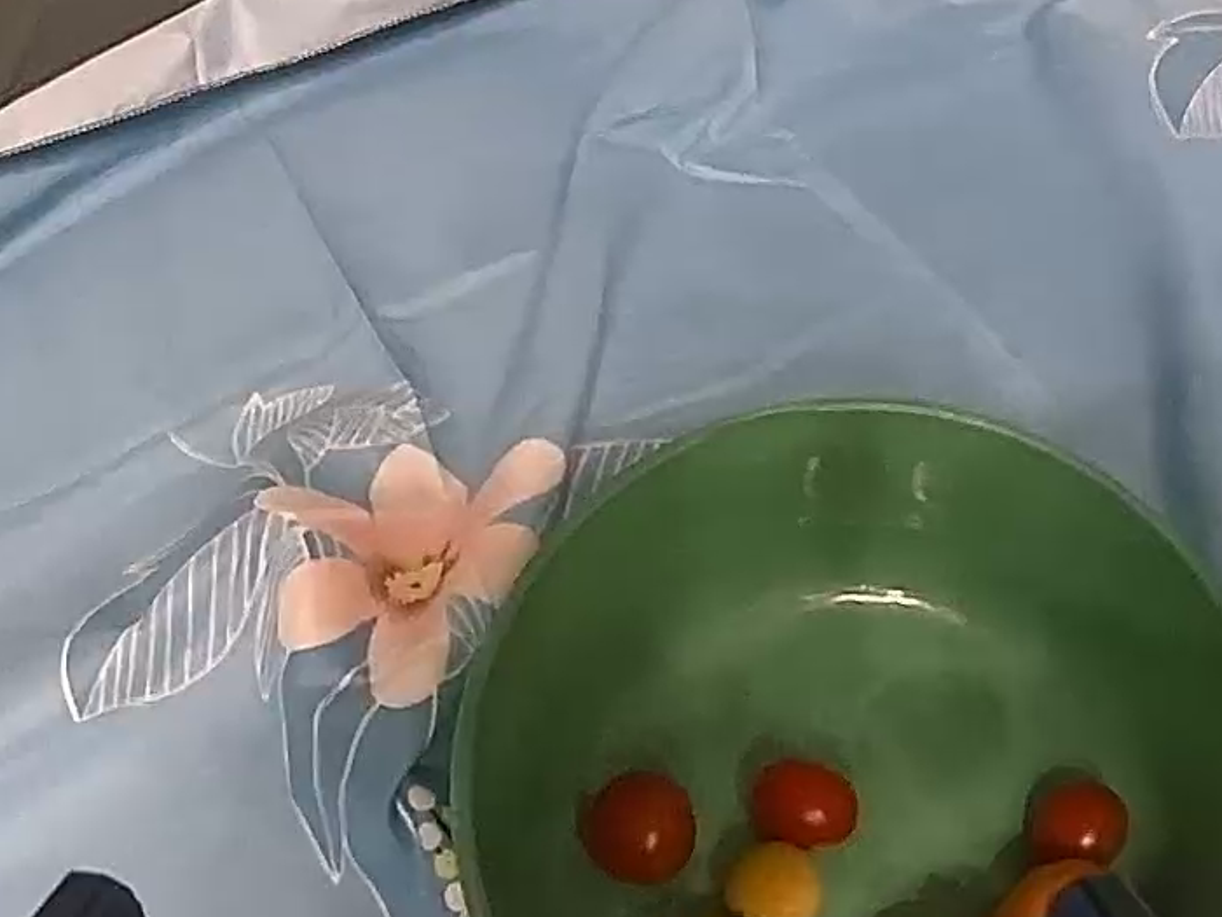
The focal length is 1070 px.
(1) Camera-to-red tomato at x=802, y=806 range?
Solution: 11.5 inches
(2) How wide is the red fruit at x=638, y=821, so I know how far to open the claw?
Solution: 1.2 inches
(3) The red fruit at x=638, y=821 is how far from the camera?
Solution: 11.2 inches
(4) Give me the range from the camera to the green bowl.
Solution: 12.8 inches
